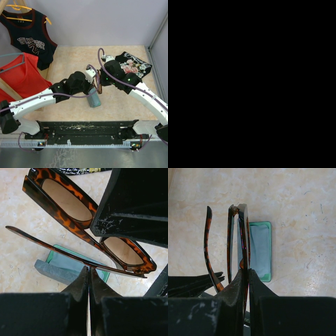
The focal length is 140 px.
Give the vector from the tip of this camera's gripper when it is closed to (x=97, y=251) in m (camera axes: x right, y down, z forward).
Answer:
(0.031, -0.020, 0.220)

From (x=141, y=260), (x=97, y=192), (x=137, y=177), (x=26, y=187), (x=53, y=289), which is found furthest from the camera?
(x=97, y=192)

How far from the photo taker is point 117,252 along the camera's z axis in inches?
5.74

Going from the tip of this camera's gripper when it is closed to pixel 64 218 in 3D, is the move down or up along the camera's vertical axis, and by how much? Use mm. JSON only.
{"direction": "up", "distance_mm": 47}

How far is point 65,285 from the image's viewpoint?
1.153ft

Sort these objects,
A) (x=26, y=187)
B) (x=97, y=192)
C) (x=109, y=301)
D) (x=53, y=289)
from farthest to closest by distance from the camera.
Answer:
(x=97, y=192), (x=53, y=289), (x=26, y=187), (x=109, y=301)

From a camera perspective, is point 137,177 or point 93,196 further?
point 93,196

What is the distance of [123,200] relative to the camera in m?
0.08

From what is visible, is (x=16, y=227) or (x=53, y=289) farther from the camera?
(x=16, y=227)

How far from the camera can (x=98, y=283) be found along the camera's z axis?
95 millimetres

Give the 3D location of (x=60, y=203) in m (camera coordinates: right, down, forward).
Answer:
(-0.020, -0.041, 0.116)

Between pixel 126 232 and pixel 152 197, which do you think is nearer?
pixel 152 197

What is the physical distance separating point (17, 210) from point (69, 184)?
13.53 inches

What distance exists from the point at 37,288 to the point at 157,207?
1.105ft

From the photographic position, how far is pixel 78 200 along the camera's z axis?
110mm

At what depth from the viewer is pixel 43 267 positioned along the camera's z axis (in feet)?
0.91

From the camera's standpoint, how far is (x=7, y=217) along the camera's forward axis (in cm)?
38.3

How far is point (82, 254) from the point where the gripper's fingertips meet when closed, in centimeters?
21.9

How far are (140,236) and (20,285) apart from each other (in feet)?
1.10

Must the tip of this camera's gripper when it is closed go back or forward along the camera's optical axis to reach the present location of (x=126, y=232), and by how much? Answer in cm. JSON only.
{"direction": "back", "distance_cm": 4.2}

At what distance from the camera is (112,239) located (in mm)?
132

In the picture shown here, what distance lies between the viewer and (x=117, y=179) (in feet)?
0.23

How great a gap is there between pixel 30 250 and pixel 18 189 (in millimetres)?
187

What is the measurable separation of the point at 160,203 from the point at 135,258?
0.247 ft

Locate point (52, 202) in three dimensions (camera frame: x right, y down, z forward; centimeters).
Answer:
(-2.4, -3.8, 10.5)

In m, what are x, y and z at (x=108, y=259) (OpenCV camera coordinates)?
(0.066, 0.019, 0.366)

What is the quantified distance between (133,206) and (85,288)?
6.1 centimetres
